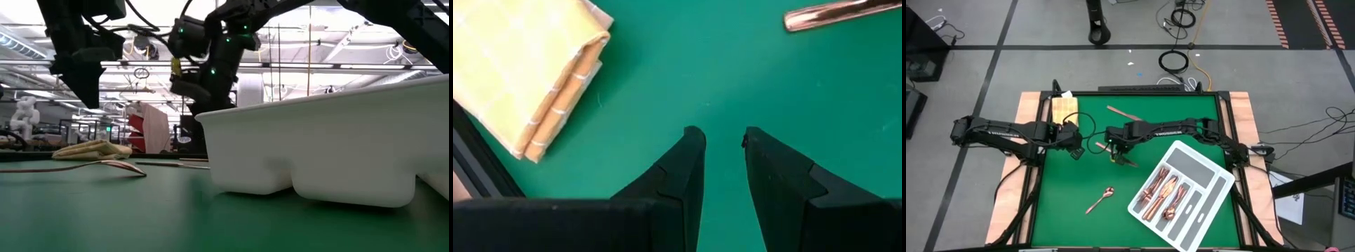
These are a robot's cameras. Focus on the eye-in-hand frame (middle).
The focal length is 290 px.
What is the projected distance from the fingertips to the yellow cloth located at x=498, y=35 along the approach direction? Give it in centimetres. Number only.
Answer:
11.6
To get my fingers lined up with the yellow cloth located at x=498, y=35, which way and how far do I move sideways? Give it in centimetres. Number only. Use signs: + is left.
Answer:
+15.7
